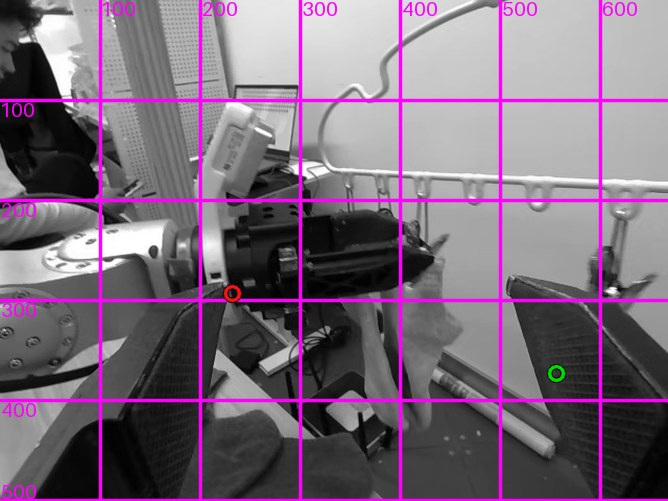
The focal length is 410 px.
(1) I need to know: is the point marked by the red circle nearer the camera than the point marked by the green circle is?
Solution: No.
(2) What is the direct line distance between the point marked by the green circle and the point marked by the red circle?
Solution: 16.4 cm.
